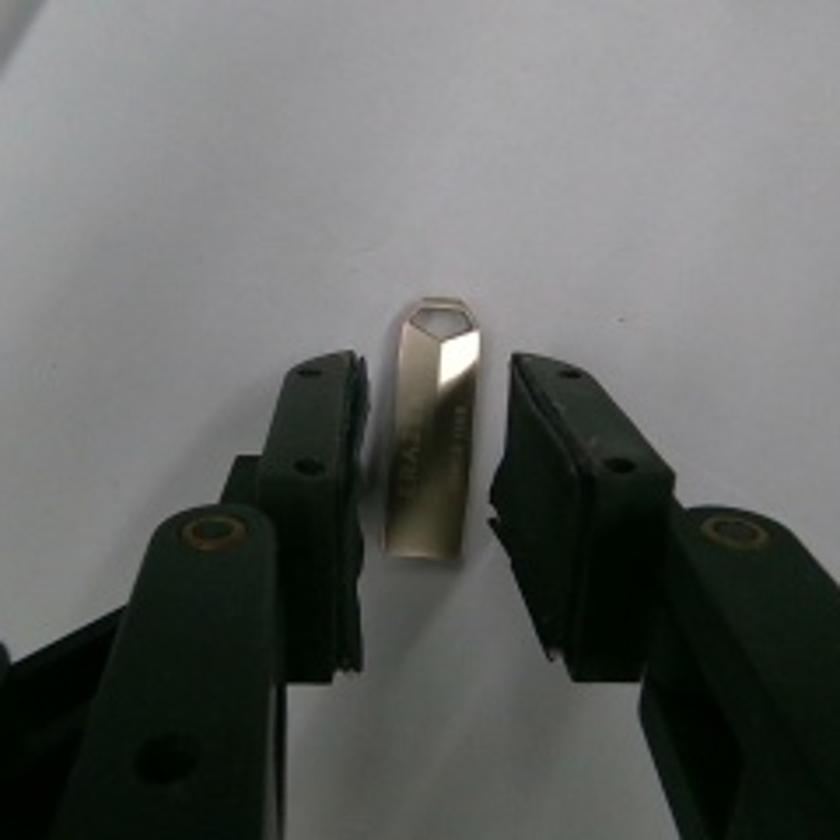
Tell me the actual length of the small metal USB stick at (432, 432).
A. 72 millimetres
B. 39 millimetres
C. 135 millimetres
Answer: B
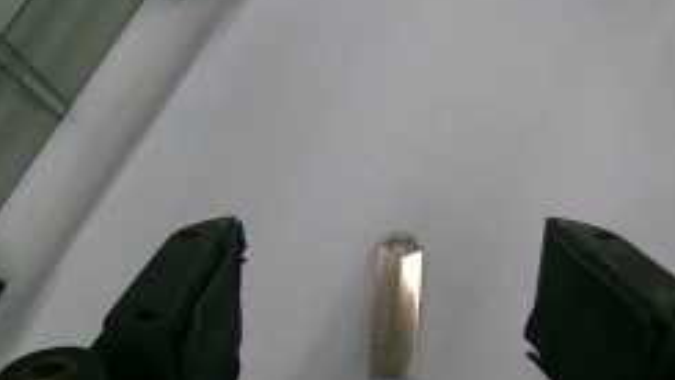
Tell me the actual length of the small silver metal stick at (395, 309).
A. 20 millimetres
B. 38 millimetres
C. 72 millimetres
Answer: B
